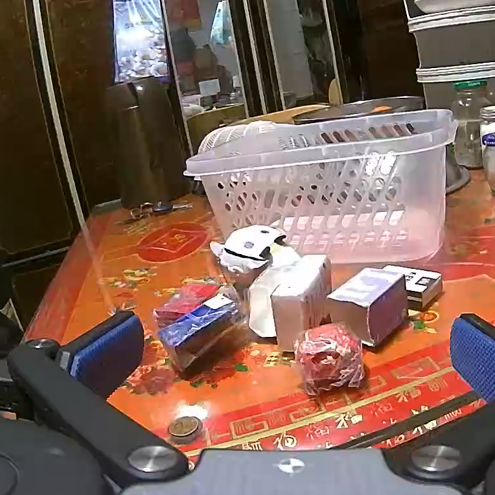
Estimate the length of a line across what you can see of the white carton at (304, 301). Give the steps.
True span ≈ 4.4 cm
Edge pixels: (271, 308), (326, 298)
Apparent span = √((326 - 271)² + (308 - 298)²) = 56 px
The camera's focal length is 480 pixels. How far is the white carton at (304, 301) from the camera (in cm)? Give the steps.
Distance = focal length · true span / apparent span = 480 · 4.4 / 56 = 37.7 cm
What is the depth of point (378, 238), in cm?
48.1
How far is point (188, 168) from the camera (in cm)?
52.3
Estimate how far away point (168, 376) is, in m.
0.358
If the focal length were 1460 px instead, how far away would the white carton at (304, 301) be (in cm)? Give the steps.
Distance = focal length · true span / apparent span = 1460 · 4.4 / 56 = 114.7 cm
